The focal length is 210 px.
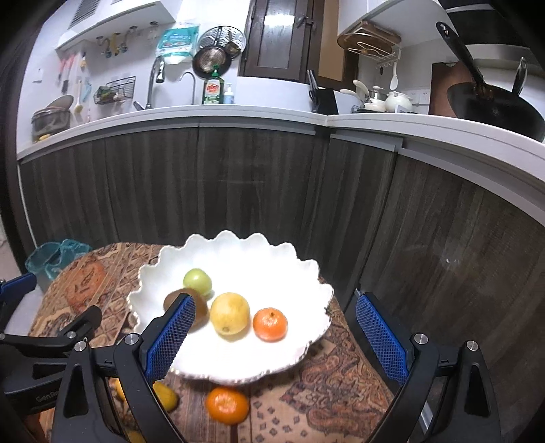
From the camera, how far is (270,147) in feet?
2.17

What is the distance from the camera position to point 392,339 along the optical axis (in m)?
0.07

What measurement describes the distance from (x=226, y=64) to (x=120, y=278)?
117.5cm

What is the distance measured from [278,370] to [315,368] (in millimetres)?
85

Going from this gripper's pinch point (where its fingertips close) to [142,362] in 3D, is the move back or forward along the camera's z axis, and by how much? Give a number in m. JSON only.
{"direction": "back", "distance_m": 0.074}

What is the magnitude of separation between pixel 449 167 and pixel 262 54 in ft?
4.17

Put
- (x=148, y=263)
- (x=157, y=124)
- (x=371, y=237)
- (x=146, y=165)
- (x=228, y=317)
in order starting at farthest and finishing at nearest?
1. (x=146, y=165)
2. (x=157, y=124)
3. (x=371, y=237)
4. (x=148, y=263)
5. (x=228, y=317)

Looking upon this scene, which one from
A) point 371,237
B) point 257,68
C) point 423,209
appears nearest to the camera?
point 423,209

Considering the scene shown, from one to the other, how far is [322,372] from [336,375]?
0.064 ft

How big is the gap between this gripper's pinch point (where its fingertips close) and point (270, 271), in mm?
241

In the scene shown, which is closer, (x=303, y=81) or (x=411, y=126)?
(x=411, y=126)

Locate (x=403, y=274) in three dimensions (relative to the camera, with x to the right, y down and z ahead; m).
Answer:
(0.228, 0.072, 0.322)

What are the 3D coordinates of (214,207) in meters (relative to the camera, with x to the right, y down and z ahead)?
(-0.224, -0.100, 0.737)

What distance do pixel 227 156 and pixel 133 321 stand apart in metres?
0.57

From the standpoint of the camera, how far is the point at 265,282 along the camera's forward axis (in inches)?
14.14

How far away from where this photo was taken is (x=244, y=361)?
0.23 m

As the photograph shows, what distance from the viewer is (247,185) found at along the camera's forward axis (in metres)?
0.72

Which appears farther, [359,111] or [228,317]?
[359,111]

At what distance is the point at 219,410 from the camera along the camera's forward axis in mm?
150

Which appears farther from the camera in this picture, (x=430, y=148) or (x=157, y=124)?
(x=157, y=124)

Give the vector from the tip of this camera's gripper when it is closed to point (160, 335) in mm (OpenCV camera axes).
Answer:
(-49, 5, -59)

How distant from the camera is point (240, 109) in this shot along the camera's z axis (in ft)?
1.88

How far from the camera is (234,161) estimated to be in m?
0.67

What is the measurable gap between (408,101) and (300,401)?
120.0cm

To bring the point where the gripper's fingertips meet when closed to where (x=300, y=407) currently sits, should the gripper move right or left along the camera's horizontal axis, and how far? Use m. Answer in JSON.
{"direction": "right", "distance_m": 0.028}

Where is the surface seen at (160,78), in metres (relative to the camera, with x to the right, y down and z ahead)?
(-0.542, -0.733, 0.674)

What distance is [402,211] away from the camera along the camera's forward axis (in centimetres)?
33.0
